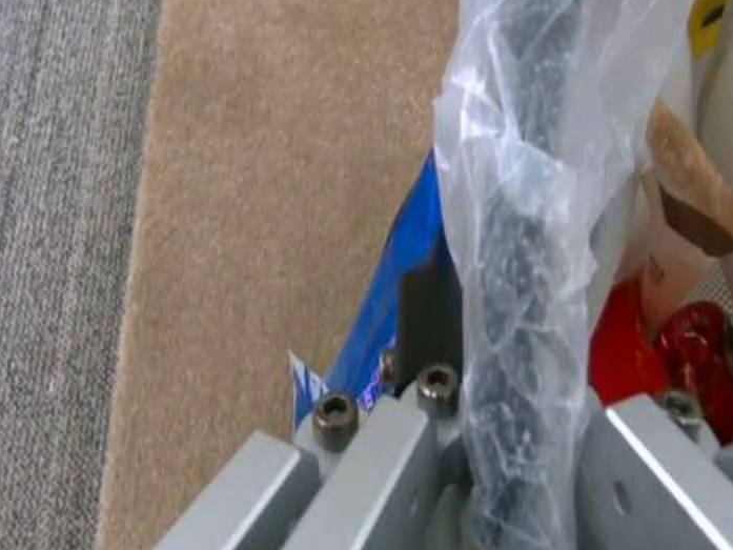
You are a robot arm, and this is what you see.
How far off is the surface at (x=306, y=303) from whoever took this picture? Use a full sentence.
The depth of the surface at (x=306, y=303) is 441 mm.
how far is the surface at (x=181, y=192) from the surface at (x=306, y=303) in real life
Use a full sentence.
The segment joining the surface at (x=306, y=303) and the surface at (x=181, y=192) has a length of 132 mm.
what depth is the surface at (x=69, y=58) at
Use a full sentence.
The range from the camera to the surface at (x=69, y=58) is 485 mm.
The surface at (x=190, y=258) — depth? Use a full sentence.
The surface at (x=190, y=258) has a depth from the camera of 446 mm.
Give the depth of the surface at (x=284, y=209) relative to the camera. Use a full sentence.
The camera depth at the surface at (x=284, y=209) is 461 mm.
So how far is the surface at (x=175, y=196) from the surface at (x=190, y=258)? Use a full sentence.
The 3D distance between the surface at (x=175, y=196) and the surface at (x=190, y=258) comes to 46 mm.
